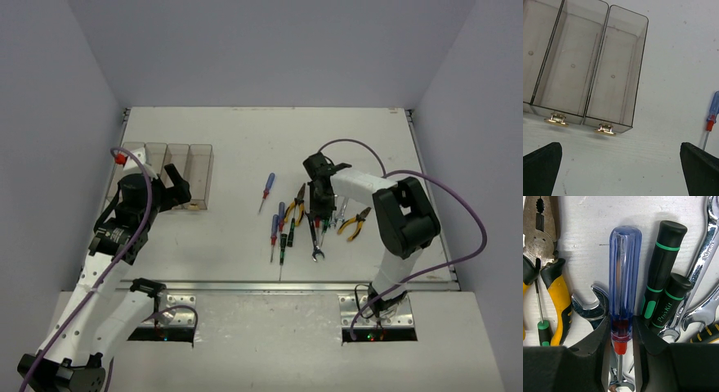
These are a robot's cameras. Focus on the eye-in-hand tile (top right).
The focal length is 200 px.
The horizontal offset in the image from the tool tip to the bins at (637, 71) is 24 millimetres right.
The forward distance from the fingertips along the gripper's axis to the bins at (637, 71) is 230 millimetres.
